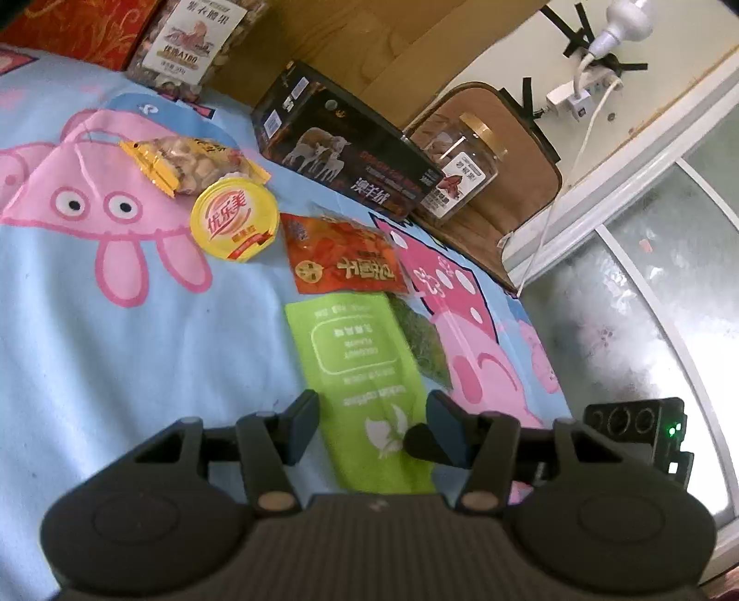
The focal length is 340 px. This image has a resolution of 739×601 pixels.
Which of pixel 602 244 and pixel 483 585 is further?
pixel 602 244

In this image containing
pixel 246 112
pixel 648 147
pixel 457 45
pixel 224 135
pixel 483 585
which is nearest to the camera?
pixel 483 585

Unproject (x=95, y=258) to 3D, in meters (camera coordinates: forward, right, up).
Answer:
(0.111, -0.123, 0.026)

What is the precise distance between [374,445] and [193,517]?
0.119 meters

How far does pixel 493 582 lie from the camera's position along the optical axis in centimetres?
3.8

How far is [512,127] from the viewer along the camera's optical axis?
489mm

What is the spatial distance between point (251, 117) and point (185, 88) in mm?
92

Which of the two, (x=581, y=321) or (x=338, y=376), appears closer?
(x=338, y=376)

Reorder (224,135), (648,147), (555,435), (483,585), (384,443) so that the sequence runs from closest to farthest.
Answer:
(483,585) < (555,435) < (384,443) < (224,135) < (648,147)

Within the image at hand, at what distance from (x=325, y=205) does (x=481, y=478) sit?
27.3cm

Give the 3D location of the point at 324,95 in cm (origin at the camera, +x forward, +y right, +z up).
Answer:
(24.4, -4.5, 18.7)

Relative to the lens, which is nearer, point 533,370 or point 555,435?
point 555,435

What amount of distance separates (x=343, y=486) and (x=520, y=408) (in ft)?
0.853

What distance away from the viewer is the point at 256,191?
0.519 feet

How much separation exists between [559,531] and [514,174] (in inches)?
25.77

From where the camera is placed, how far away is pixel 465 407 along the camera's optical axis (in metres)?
0.259

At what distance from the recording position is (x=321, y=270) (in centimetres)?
21.5

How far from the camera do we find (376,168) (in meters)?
0.330

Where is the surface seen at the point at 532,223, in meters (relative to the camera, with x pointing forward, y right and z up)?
(0.715, 0.355, 0.217)

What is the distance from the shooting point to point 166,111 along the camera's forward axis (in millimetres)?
205

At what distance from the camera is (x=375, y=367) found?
18.4 centimetres

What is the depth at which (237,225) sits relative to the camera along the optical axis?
6.41 inches

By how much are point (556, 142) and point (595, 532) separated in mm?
707
